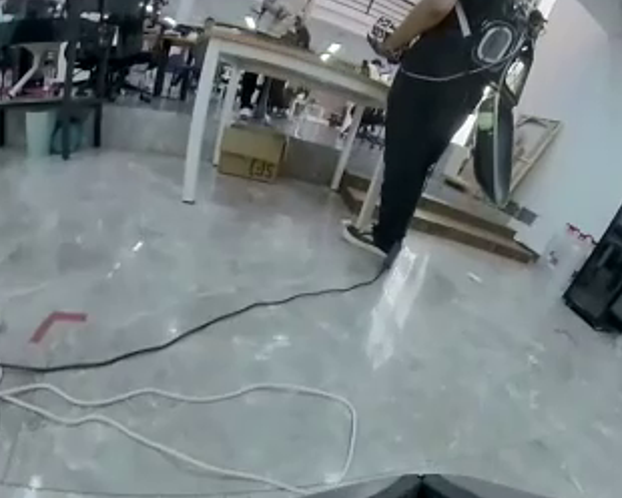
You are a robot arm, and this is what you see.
How far off is the surface at (213, 268) from whoever took this picture in feet? Format: JSON
Answer:
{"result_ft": 3.5}
How far off is the standing person located at (438, 59) from whoever took this picture in feet? Format: JSON
Answer:
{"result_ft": 3.5}
How far off is the surface at (432, 254) from whoever took this picture in feet? Format: JSON
Answer:
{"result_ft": 5.9}
